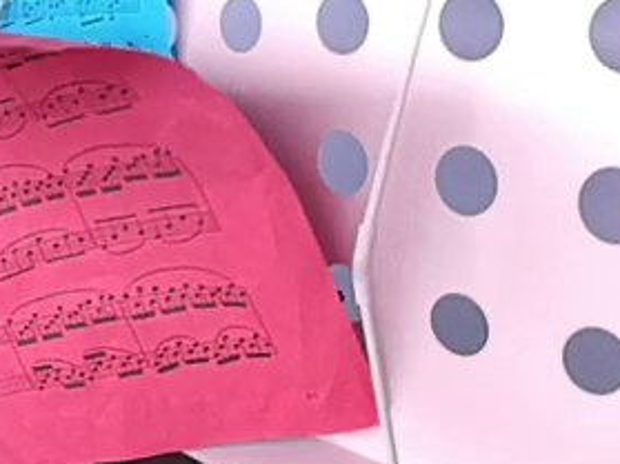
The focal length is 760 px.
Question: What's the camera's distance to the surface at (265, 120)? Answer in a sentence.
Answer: That's 24.7cm.

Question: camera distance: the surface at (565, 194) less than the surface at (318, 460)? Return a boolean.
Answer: true

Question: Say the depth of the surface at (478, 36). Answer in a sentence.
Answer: The depth is 19.0cm.

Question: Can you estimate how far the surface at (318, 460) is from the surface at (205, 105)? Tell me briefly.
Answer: Just about 12.4cm.

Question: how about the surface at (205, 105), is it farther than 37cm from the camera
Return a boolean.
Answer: false

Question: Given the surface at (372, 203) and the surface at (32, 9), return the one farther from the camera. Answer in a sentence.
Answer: The surface at (32, 9) lies farther out.

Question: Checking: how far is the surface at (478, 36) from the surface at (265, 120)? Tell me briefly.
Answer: roughly 8.2cm

